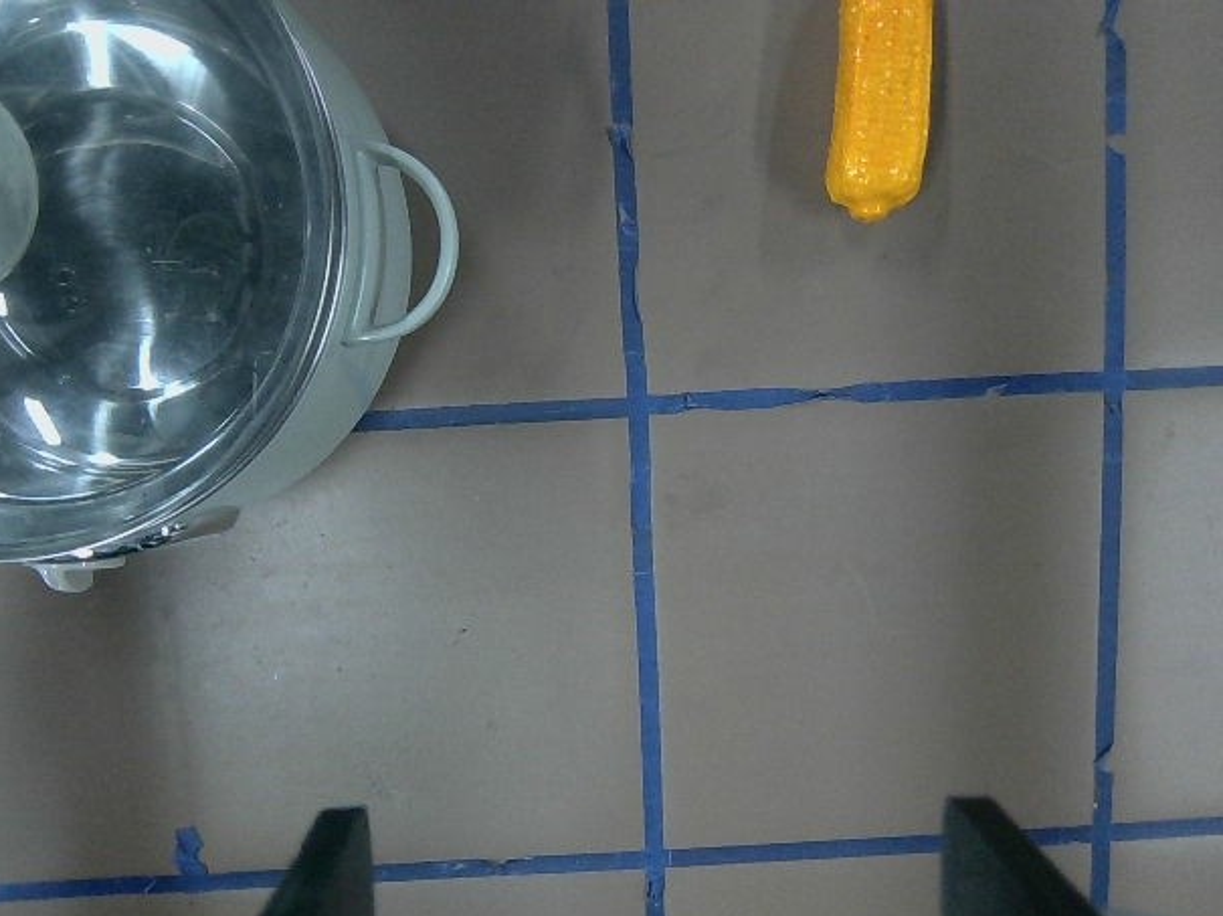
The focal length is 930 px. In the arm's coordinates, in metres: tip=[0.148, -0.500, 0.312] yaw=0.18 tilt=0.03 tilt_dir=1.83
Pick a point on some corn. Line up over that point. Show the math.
Corn: pixel (888, 35)
Where the gripper would land: (608, 561)
Gap right in the picture ≈ 0.123 m
Gap up in the picture ≈ 0.237 m
Picture right, in the arm's axes = (cos(yaw), sin(yaw)) = (cos(0.18), sin(0.18)) = (0.984, 0.179)
Picture up, in the arm's axes = (-sin(yaw), cos(yaw)) = (-0.179, 0.984)
Move = gap right * picture right + gap up * picture up = 0.123 * (0.984, 0.179) + 0.237 * (-0.179, 0.984) = (0.079, 0.255) m
Target = tip + move = (0.148, -0.500) + (0.079, 0.255) = (0.227, -0.245) m
Length of the move = sqrt(0.079^2 + 0.255^2) = 0.267 m
Lined up before moving (within 0.02 m)? 0.267 >= 0.02, so no
